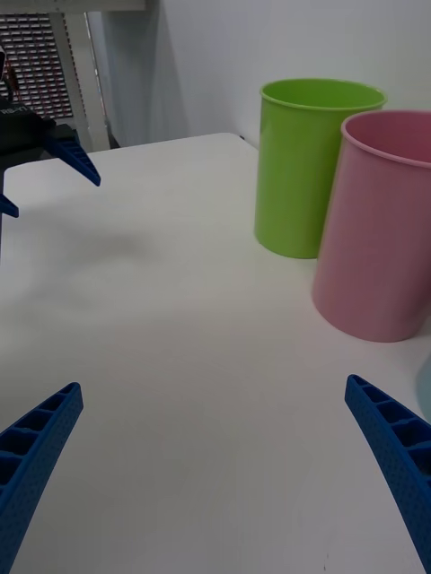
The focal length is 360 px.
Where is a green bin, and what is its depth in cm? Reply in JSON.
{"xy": [309, 169], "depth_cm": 45.3}
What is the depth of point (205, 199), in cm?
69.9
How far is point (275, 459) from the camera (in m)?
0.326
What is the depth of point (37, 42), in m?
2.627
